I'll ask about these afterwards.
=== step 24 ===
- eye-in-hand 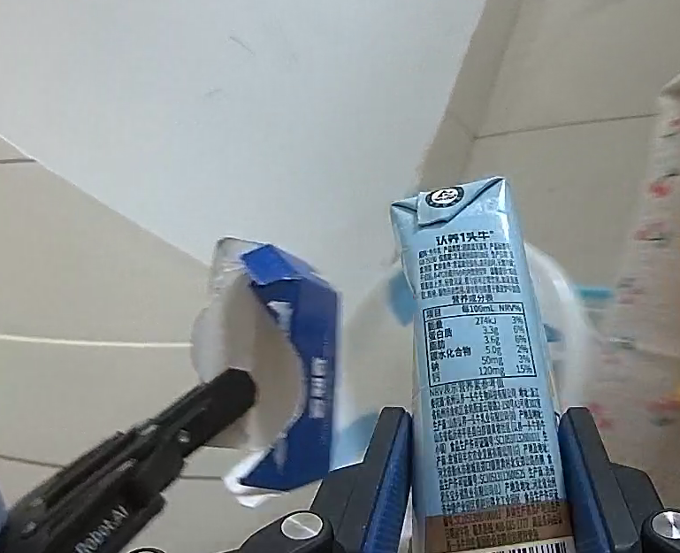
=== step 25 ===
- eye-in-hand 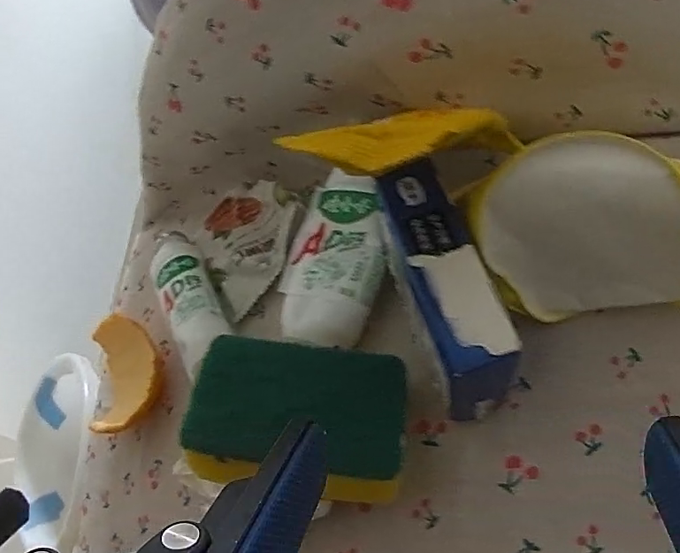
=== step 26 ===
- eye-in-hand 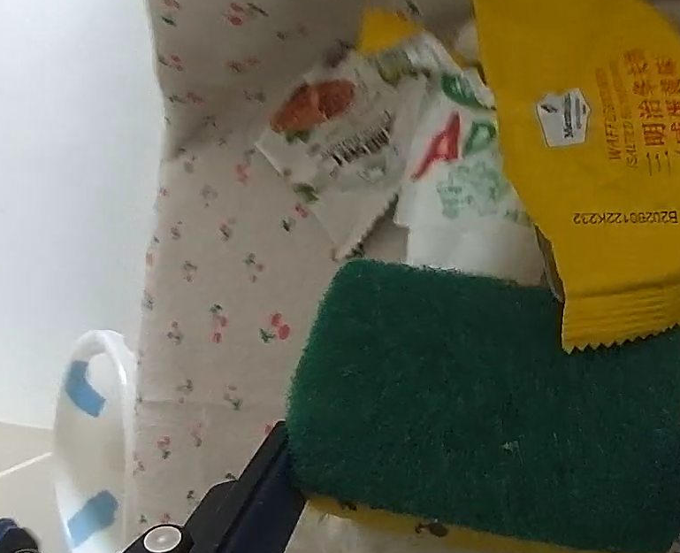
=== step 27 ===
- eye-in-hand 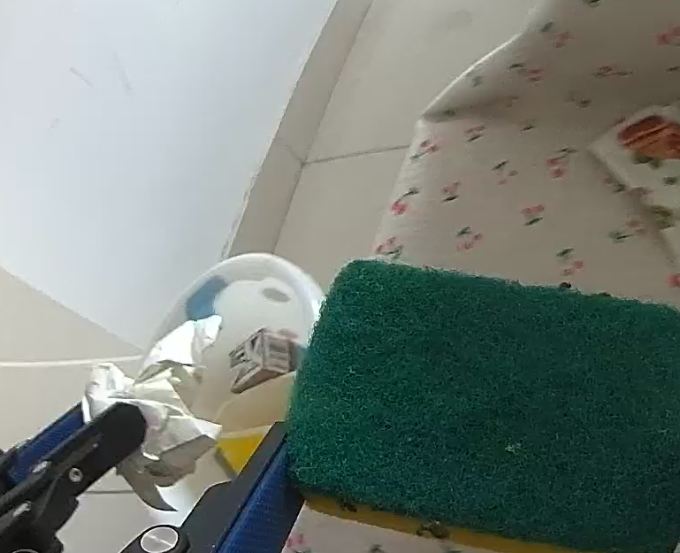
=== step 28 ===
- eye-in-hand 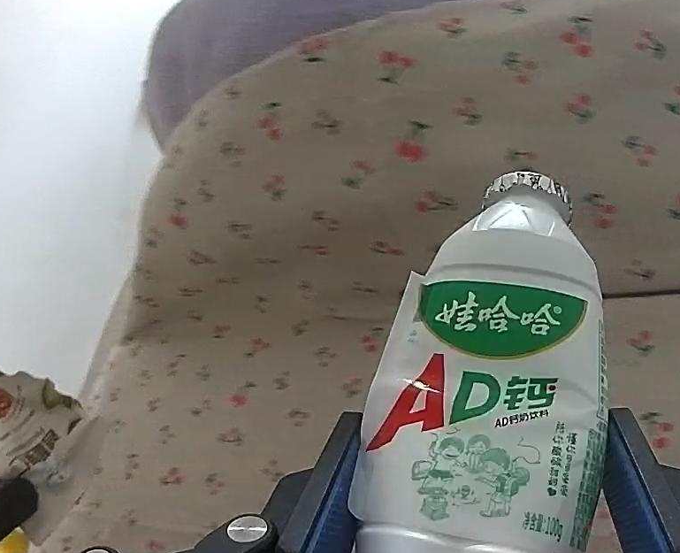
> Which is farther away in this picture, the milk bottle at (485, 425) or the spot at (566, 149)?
Of the milk bottle at (485, 425) and the spot at (566, 149), the more remote from the camera is the spot at (566, 149).
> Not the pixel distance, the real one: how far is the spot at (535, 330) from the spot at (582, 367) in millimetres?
In the real scene, the spot at (535, 330) and the spot at (582, 367) are separated by 13 mm, point to point.
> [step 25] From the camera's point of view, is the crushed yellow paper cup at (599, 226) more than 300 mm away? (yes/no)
no
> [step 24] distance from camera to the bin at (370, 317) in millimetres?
The bin at (370, 317) lies at roughly 378 mm from the camera.
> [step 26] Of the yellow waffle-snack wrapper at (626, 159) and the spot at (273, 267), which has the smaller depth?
For the yellow waffle-snack wrapper at (626, 159) versus the spot at (273, 267), closer to the camera is the yellow waffle-snack wrapper at (626, 159).
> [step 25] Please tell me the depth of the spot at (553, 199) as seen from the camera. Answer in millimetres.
The z-distance from the camera to the spot at (553, 199) is 172 mm.
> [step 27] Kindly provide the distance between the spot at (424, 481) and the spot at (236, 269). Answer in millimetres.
The distance of the spot at (424, 481) from the spot at (236, 269) is about 300 mm.
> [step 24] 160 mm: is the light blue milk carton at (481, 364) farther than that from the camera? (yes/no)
no
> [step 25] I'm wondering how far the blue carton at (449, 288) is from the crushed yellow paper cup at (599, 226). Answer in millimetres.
The Euclidean distance from the crushed yellow paper cup at (599, 226) to the blue carton at (449, 288) measures 56 mm.
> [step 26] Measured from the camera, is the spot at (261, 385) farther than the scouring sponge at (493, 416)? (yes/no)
yes
